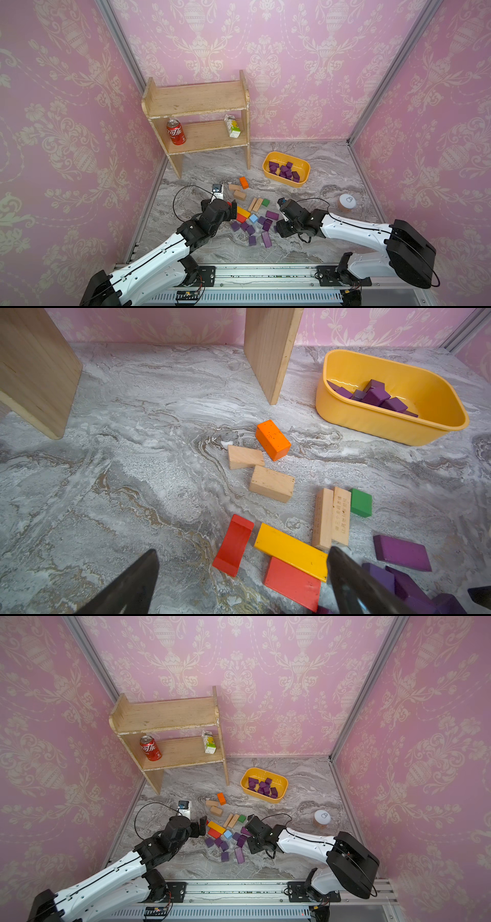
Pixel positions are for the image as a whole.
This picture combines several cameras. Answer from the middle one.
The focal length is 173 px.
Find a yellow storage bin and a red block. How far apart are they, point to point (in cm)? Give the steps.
Yellow storage bin: pixel (372, 425), depth ≈ 31.1 cm
Red block: pixel (292, 583), depth ≈ 19.5 cm
Gap in the image plane ≈ 26.1 cm
Depth gap = 31.1 - 19.5 = 11.6 cm
Straight-line distance = √(gap in the image plane² + depth gap²) = √(26.1² + 11.6²) = 28.6 cm
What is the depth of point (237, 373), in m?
0.408
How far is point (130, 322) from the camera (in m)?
0.437
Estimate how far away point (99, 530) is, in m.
0.221
